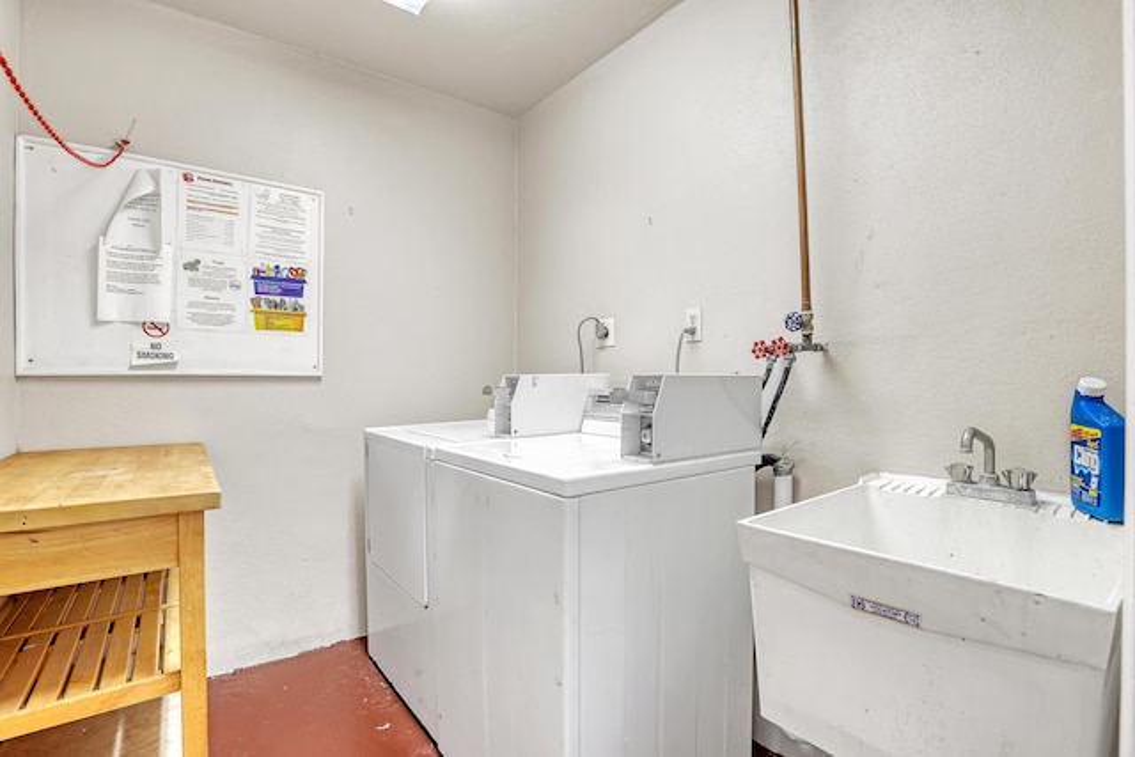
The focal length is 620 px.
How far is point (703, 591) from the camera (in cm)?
175.1
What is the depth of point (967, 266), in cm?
163.3
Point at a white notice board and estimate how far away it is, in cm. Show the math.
Location: (162, 268)
Endpoints: (16, 243), (321, 296)
Apparent size = sqrt((321 - 16)^2 + (296 - 243)^2) = 310 px
Physical size: about 115.0 cm
Distance from the camera = focal length * physical size / apparent size = 620 * 115.0 / 310 = 230.0 cm
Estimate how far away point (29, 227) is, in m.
2.131
